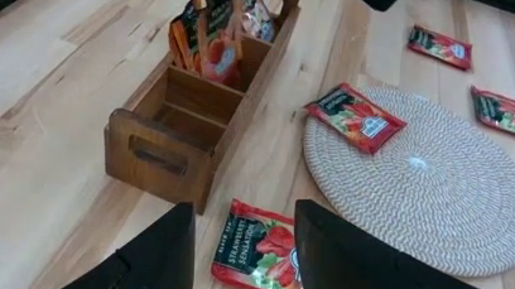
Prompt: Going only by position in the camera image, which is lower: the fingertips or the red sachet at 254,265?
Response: The red sachet at 254,265.

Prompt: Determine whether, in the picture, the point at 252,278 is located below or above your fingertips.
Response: Below.

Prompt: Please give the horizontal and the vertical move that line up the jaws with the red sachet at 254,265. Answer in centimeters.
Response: 1.8 to the right and 10.4 down

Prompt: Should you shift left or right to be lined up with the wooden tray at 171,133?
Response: left

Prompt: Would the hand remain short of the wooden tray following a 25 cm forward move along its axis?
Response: No.

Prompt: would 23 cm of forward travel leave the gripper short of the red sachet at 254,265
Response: No.

